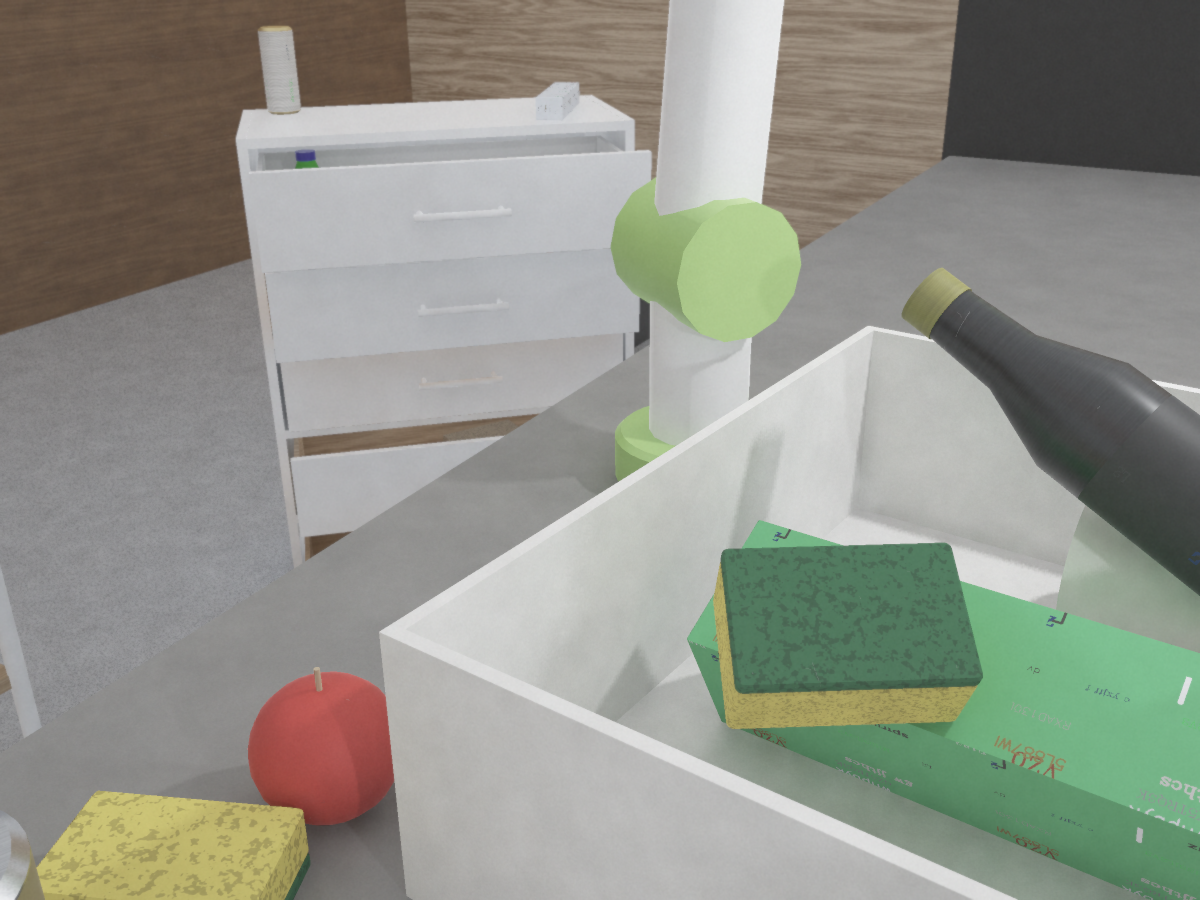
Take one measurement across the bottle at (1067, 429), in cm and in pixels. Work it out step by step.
Actual size ≈ 5.7 cm
Opposite edges: (1038, 466), (1122, 361)
Size in pixels = √((1122 − 1038)² + (466 − 361)²) = 134 px
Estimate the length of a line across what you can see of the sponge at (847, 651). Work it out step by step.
Actual size ≈ 6.5 cm
Opposite edges: (844, 545), (850, 724)
Size in pixels = √((850 − 844)² + (724 − 545)²) = 179 px
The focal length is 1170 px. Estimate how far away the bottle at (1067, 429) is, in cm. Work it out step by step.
Depth = focal length × actual size / size in pixels = 1170 × 5.7 / 134 = 49.8 cm
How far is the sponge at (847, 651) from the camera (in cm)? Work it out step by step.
Depth = focal length × actual size / size in pixels = 1170 × 6.5 / 179 = 42.5 cm
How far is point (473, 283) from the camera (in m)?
1.757
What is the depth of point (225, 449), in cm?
262.5
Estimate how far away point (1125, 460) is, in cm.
49.4
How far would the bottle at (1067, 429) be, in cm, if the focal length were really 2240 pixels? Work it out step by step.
Depth = focal length × actual size / size in pixels = 2240 × 5.7 / 134 = 95.3 cm
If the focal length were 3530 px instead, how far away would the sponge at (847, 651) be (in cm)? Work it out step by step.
Depth = focal length × actual size / size in pixels = 3530 × 6.5 / 179 = 128.2 cm
